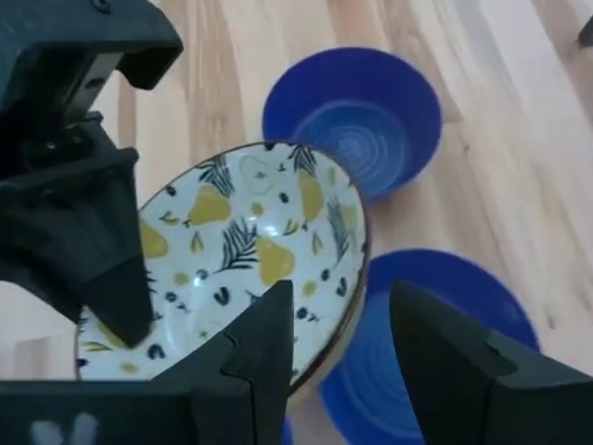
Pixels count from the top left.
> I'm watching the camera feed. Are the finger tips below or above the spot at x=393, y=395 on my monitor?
above
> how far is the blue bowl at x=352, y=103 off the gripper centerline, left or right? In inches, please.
1.1 in right
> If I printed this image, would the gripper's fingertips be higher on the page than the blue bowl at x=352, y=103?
no
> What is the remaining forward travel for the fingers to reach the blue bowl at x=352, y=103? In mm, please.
240 mm
